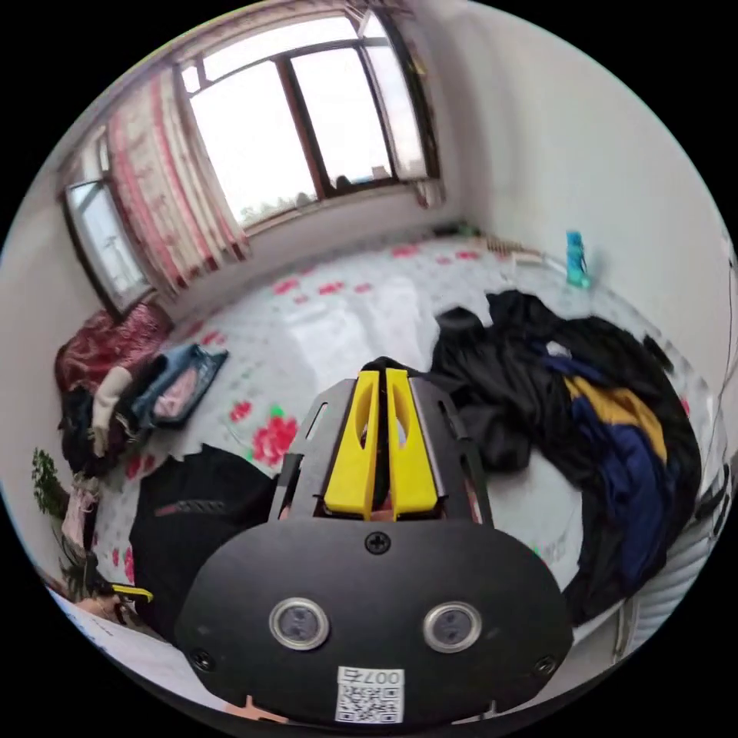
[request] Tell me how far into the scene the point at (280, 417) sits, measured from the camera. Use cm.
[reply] 50.8 centimetres
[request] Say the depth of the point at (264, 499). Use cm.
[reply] 35.7 centimetres
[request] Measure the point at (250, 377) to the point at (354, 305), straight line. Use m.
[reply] 0.468 metres
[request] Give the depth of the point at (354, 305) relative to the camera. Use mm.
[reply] 817 millimetres
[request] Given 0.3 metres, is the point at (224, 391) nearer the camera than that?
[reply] no
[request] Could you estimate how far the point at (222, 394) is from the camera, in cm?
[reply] 61.5 centimetres
